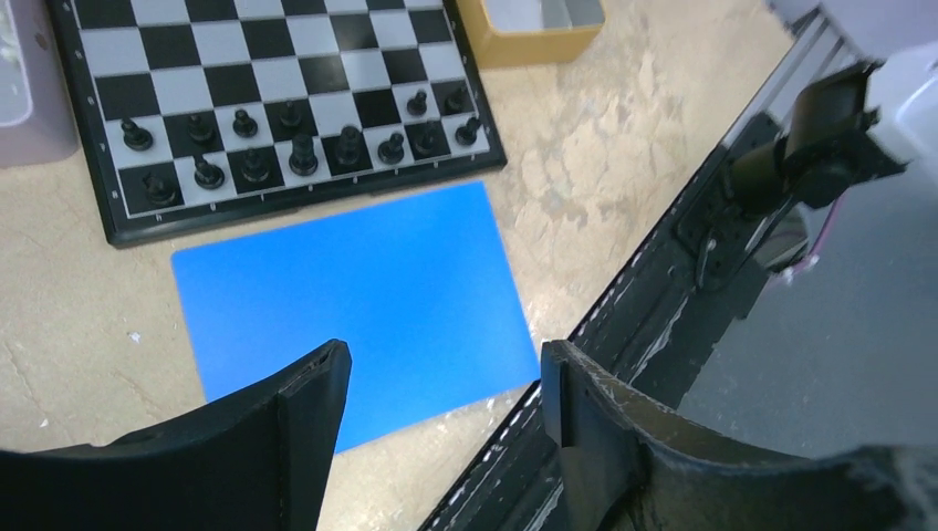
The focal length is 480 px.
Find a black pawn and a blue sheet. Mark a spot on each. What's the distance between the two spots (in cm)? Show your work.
Black pawn: at (138, 138), depth ~ 29.4 cm
Blue sheet: at (382, 277), depth ~ 34.6 cm
Gap in the image plane ~ 16.7 cm
Depth gap = 34.6 - 29.4 = 5.2 cm
Straight-line distance = sqrt(gap in the image plane**2 + depth gap**2) = sqrt(16.7**2 + 5.2**2) = 17.5 cm
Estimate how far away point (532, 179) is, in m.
0.41
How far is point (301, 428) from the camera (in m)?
0.10
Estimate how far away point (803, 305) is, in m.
0.48
